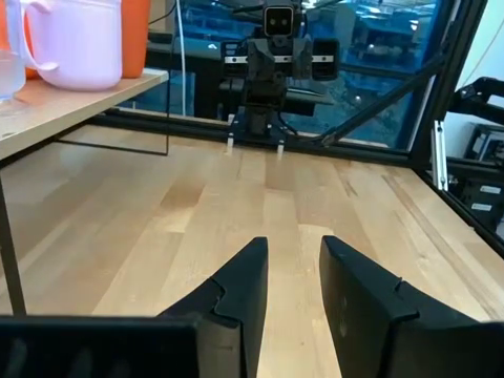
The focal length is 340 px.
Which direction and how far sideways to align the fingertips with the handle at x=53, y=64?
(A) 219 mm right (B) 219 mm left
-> (B) 219 mm left
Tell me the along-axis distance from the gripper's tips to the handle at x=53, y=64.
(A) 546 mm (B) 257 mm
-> (B) 257 mm
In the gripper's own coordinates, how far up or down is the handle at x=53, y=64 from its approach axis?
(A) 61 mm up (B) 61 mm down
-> (A) 61 mm up
